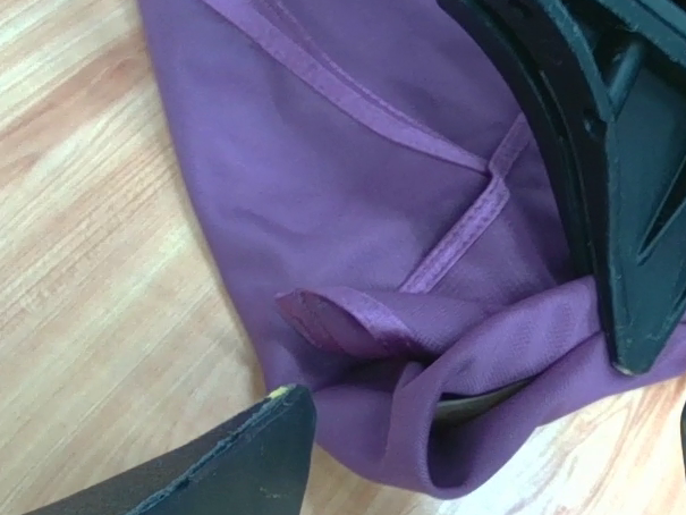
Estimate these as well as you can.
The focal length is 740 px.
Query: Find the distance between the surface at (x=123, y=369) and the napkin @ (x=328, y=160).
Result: Roughly 91 millimeters in a straight line.
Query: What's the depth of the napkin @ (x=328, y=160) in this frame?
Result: Maybe 251 millimeters.
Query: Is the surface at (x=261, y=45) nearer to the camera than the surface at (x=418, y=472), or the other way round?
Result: The surface at (x=418, y=472) is closest.
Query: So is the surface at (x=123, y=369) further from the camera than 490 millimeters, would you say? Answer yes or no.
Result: no
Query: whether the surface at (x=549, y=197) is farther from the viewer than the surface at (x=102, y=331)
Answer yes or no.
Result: yes
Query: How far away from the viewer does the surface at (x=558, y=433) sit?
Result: The depth is 226 millimeters.
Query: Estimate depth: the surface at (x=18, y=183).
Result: Approximately 229 millimeters.
